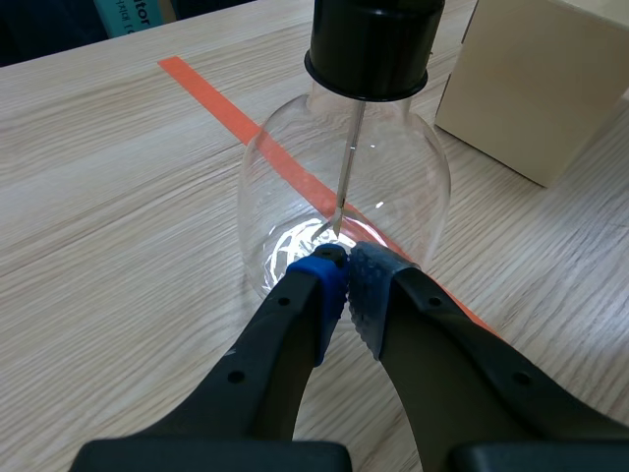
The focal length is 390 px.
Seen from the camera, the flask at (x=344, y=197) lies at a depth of 12.9 centimeters.
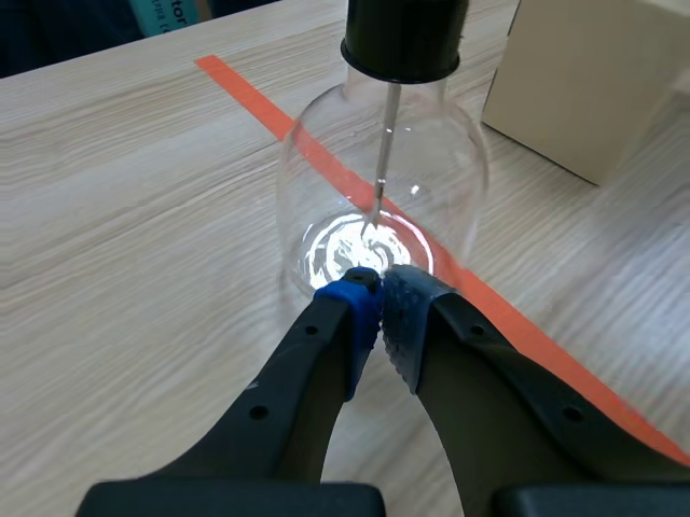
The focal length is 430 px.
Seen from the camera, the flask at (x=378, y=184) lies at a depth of 15.5 centimeters.
